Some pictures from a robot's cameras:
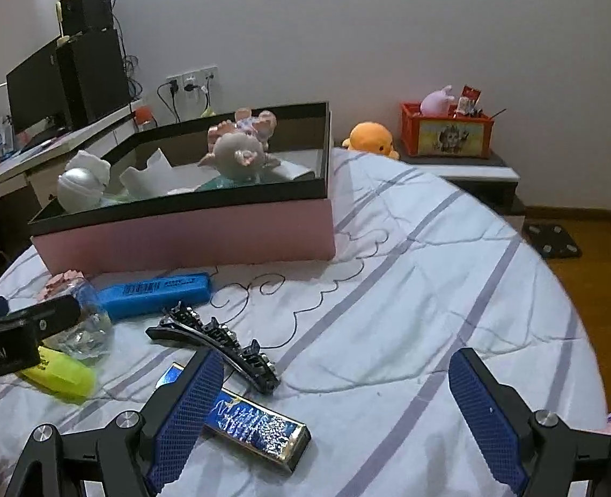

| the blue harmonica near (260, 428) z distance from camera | 12 cm |
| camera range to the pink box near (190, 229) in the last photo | 21 cm |
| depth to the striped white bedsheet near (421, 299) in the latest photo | 18 cm |
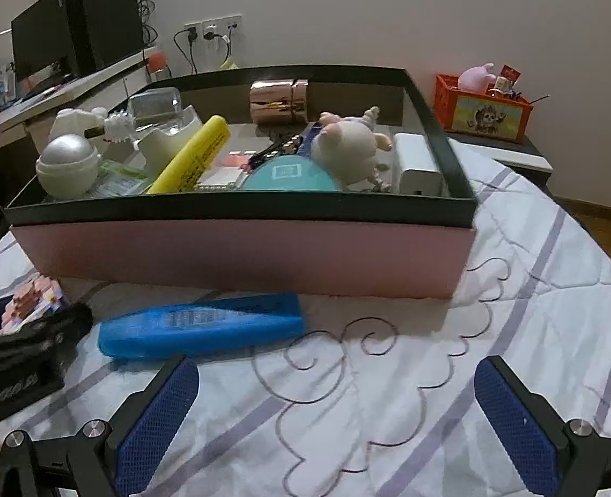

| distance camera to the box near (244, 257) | 15 cm |
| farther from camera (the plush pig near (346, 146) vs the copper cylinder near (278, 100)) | the copper cylinder |
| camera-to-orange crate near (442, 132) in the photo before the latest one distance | 104 cm |
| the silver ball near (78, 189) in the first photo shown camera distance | 24 cm |
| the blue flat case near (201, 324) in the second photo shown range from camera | 14 cm |
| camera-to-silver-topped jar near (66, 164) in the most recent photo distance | 16 cm |
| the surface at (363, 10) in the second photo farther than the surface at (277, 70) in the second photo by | 64 cm |
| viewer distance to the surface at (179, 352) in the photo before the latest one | 17 cm |
